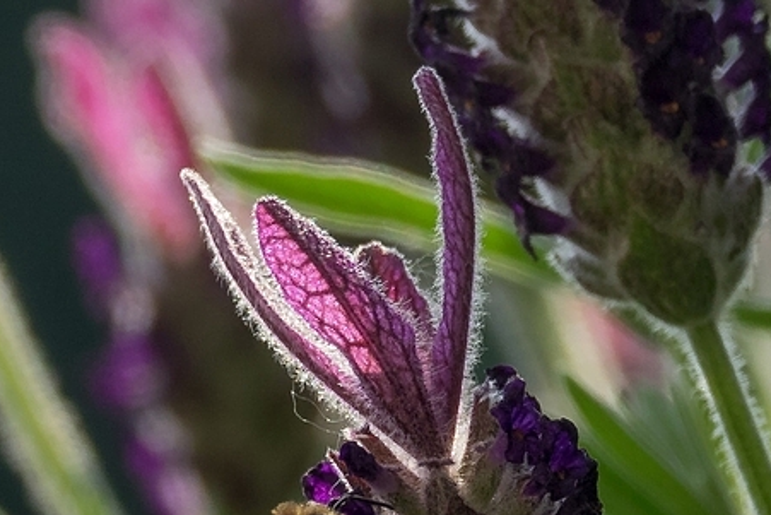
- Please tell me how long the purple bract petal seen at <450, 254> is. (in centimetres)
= 1.5
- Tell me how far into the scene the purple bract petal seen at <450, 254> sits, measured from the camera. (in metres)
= 0.102
